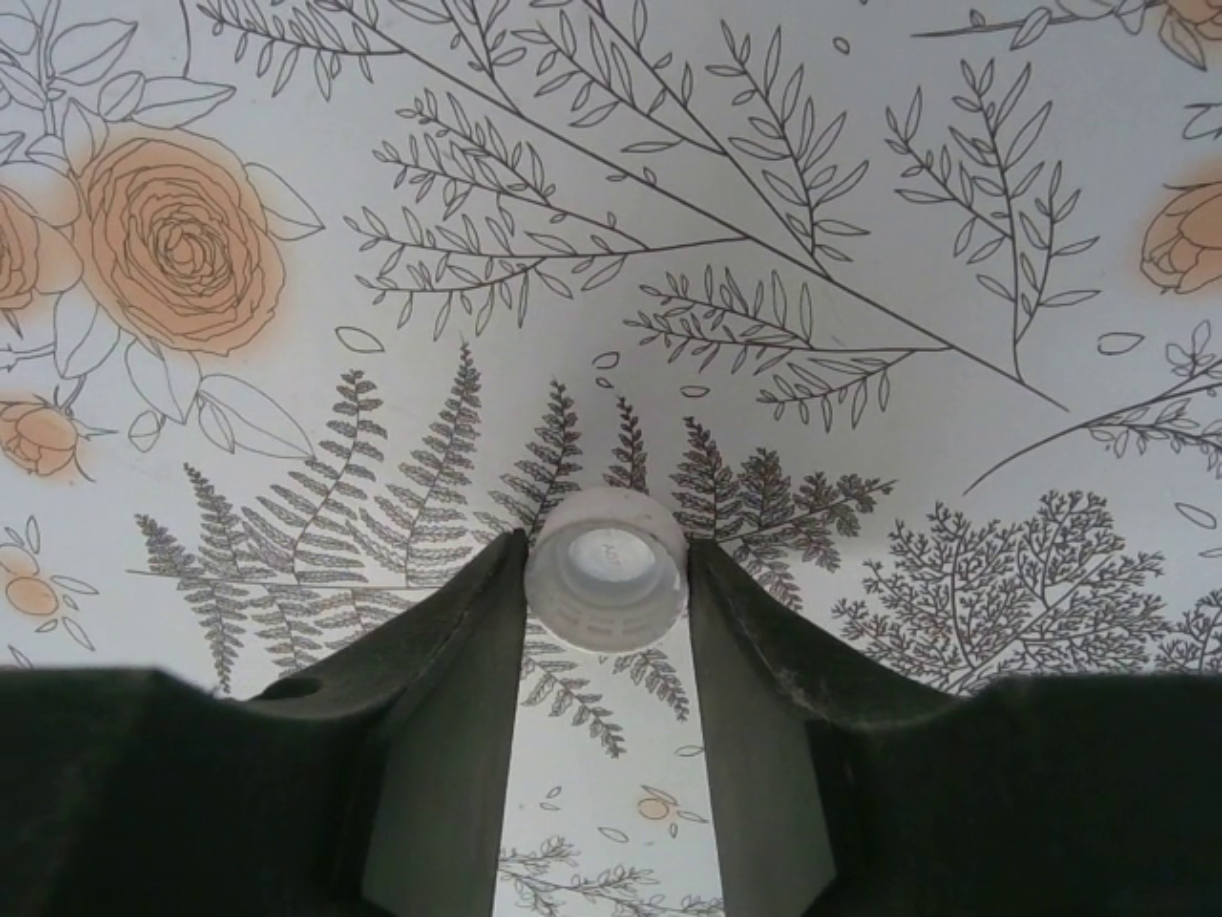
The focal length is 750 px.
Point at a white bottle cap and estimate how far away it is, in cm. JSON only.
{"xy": [608, 558], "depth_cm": 13.8}
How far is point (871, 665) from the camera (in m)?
0.084
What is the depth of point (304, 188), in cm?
12.9
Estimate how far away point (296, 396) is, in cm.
14.6
